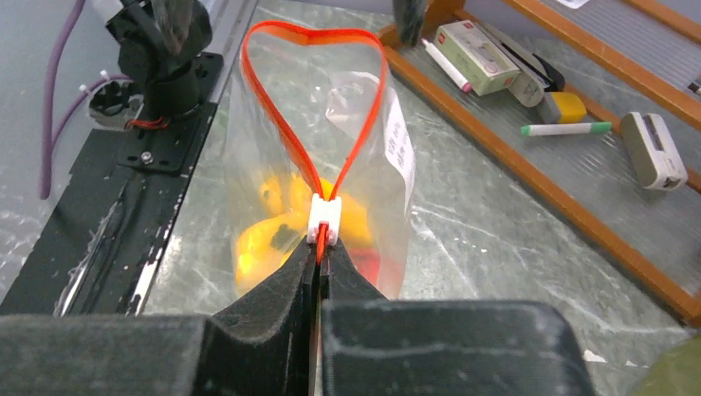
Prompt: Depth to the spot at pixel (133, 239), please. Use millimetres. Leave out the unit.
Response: 396

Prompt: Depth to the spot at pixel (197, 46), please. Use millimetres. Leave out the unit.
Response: 406

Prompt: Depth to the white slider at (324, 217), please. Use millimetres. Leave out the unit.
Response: 134

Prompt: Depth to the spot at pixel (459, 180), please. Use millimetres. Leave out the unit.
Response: 487

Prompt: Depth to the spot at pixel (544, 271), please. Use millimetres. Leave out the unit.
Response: 435

